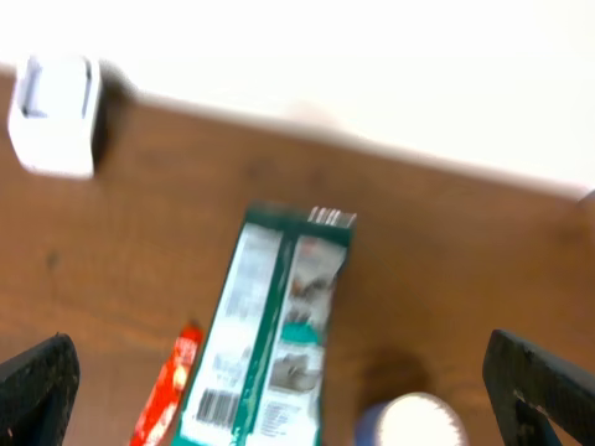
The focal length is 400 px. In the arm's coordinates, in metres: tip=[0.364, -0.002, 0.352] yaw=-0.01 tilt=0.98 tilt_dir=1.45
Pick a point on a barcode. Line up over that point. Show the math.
Barcode: pixel (216, 414)
Where the gripper would land: (212, 441)
Offset right in the picture ≈ 0.001 m
Offset up in the picture ≈ 0.021 m
Picture right, in the arm's axes = (cos(yaw), sin(yaw)) = (cos(-0.01), sin(-0.01)) = (1.000, -0.010)
Picture up, in the arm's axes = (-sin(yaw), cos(yaw)) = (0.010, 1.000)
Move = offset right * picture right + offset up * picture up = 0.001 * (1.000, -0.010) + 0.021 * (0.010, 1.000) = (0.001, 0.021) m
Target = tip + move = (0.364, -0.002) + (0.001, 0.021) = (0.365, 0.019) m
Distance to move = sqrt(0.001^2 + 0.021^2) = 0.021 m
Already lined up (within 0.02 m)? 0.021 >= 0.02, so no
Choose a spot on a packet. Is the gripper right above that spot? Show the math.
Packet: pixel (254, 398)
Where the gripper would land: (212, 441)
Offset right in the picture ≈ 0.037 m
Offset up in the picture ≈ 0.036 m
Picture right, in the arm's axes = (cos(yaw), sin(yaw)) = (cos(-0.01), sin(-0.01)) = (1.000, -0.010)
Picture up, in the arm's axes = (-sin(yaw), cos(yaw)) = (0.010, 1.000)
Move = offset right * picture right + offset up * picture up = 0.037 * (1.000, -0.010) + 0.036 * (0.010, 1.000) = (0.037, 0.036) m
Target = tip + move = (0.364, -0.002) + (0.037, 0.036) = (0.401, 0.034) m
Distance to move = sqrt(0.037^2 + 0.036^2) = 0.052 m
Lined up (within 0.02 m)? 0.052 >= 0.02, so no
